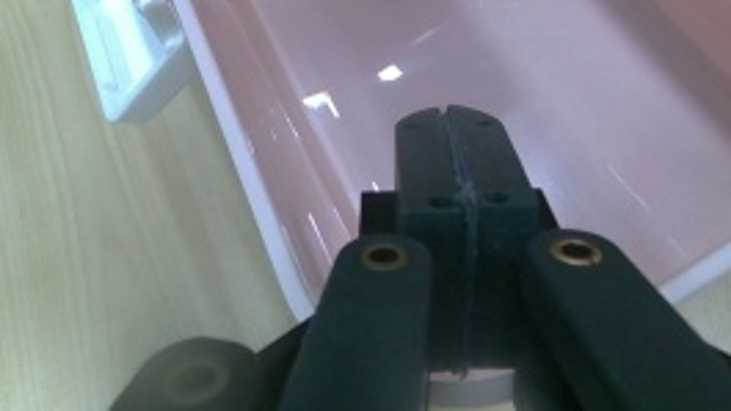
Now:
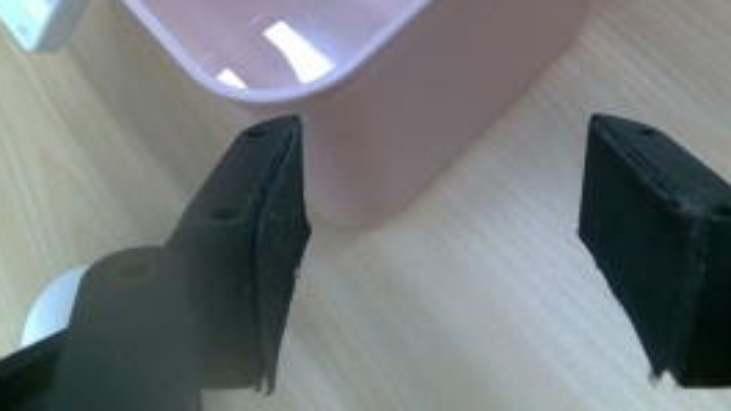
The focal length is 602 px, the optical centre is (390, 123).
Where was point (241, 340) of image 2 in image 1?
on the gripper
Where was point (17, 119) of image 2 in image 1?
[84, 178]
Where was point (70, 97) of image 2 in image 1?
[144, 161]
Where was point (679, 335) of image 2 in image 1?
on the gripper
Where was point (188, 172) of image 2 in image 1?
[266, 284]
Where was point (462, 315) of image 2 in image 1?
out of view
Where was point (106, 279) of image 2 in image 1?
on the gripper
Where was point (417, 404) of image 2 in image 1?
out of view
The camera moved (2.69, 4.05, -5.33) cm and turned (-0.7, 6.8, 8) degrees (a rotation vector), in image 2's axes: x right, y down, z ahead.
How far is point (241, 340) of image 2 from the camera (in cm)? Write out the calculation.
Same point in image 1: it moves with the camera, so can't triangulate
Depth by eye ≈ 7.4 cm
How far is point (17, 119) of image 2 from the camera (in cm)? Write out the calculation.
Same point in image 1: (84, 178)
Lens distortion: small
Corrected for the turn = (84, 178) rotated by (0.7, -6.8, -8) degrees = (0, 224)
Disparity in y = 224 - 119 = 105 px
Pixels from centre = 224 - 123 = 101 px
Depth = (focal length · move down - pixels from centre · move ahead) / disparity = (602 · 4.05 - 101 · (-5.33)) / 105 = (2438.1 - (-538.33)) / 105 = 2976.43 / 105 = 28.3 cm
